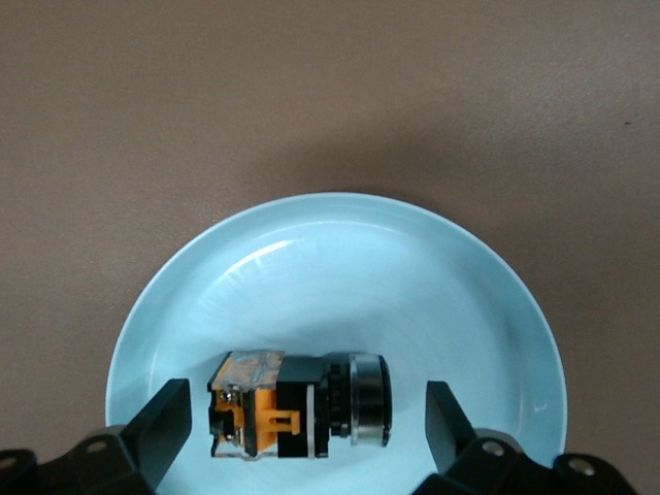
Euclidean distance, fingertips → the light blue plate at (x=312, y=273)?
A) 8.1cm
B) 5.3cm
B)
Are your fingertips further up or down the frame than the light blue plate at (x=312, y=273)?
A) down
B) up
A)
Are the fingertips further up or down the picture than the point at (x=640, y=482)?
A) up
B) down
A)
